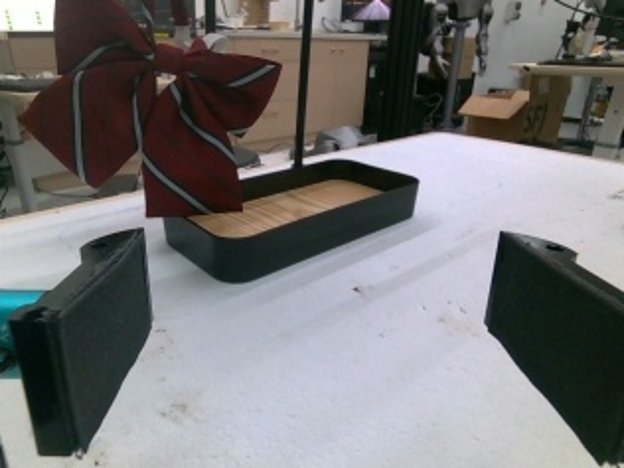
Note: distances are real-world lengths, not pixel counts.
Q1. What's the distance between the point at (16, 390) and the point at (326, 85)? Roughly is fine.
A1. It's about 3.32 m.

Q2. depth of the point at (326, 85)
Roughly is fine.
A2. Approximately 3.26 m.

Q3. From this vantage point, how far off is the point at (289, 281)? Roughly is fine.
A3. About 0.26 m.

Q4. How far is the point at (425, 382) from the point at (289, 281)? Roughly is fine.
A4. The distance is about 0.10 m.

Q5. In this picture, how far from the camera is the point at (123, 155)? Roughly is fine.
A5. Looks like 0.25 m.

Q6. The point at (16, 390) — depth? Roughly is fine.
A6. 0.17 m from the camera.

